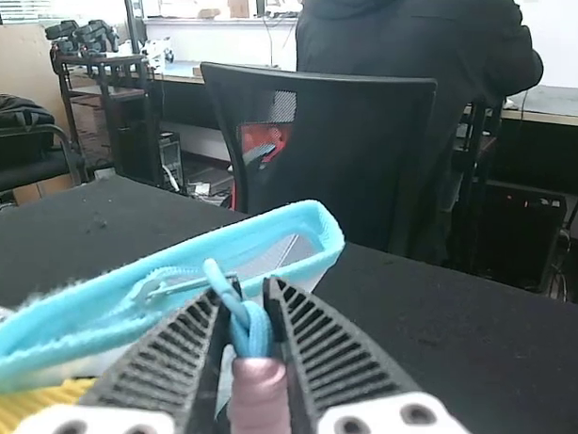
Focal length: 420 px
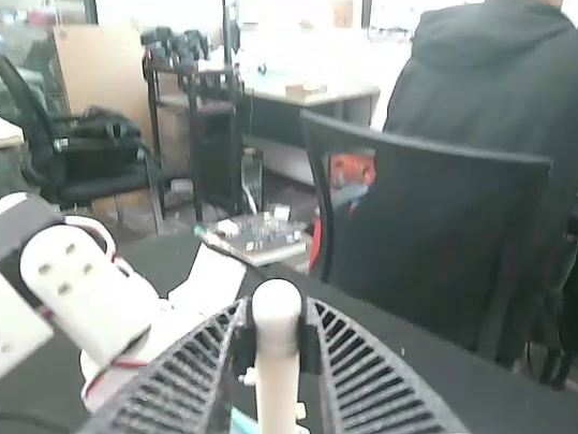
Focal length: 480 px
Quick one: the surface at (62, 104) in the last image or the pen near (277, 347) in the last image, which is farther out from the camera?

the surface at (62, 104) in the last image

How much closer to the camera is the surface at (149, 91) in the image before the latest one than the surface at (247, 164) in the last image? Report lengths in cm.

42 cm

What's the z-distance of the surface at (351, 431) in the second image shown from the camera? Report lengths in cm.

8 cm

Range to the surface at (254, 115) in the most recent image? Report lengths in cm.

270 cm

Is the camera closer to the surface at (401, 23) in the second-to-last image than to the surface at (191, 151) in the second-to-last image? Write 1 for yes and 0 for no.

1

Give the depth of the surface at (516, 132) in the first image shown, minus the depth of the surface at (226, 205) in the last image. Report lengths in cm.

-115 cm

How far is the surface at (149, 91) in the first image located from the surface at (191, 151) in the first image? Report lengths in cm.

49 cm

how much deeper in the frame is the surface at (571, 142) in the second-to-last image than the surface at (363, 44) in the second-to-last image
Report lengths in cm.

62 cm

